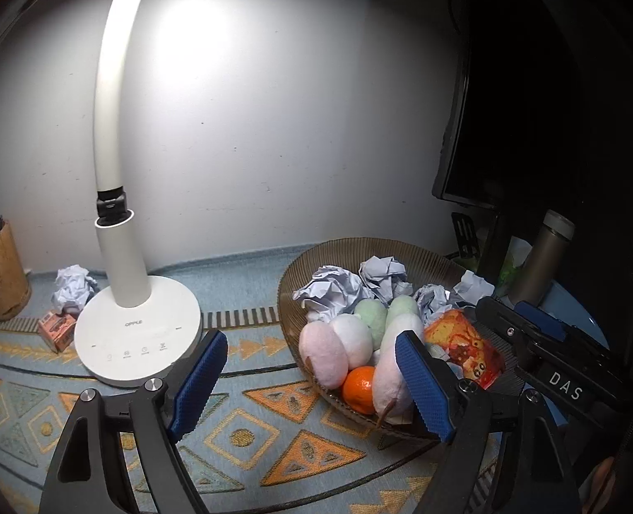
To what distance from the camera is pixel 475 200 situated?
0.948ft

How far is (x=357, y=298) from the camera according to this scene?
237 mm

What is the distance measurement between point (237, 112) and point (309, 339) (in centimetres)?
24.9

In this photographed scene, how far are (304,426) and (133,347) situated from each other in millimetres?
174

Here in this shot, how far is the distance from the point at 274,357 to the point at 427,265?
9.38 inches

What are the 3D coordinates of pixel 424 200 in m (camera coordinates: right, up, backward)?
(0.185, 0.097, -0.403)

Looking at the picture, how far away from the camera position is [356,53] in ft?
0.807

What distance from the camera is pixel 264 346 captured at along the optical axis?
24.7 cm

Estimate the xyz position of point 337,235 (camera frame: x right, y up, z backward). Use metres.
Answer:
(0.032, 0.032, -0.380)

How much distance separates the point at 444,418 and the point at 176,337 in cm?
23.3

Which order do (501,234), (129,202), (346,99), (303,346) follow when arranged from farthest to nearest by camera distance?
(501,234) > (346,99) > (129,202) > (303,346)

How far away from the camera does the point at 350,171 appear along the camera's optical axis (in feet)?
1.100

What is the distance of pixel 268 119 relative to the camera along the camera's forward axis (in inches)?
10.35

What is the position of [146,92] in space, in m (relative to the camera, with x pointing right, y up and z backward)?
(-0.185, 0.185, -0.191)

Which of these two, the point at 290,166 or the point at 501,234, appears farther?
the point at 501,234

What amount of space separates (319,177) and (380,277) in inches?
5.88

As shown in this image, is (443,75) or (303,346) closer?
(303,346)

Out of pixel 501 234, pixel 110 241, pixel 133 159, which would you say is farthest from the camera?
pixel 501 234

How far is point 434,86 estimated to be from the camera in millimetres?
299

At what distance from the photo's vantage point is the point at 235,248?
1.091 ft

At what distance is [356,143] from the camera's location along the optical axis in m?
0.316

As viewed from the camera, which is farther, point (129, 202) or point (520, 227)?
point (520, 227)

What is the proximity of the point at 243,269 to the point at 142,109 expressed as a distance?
250 mm
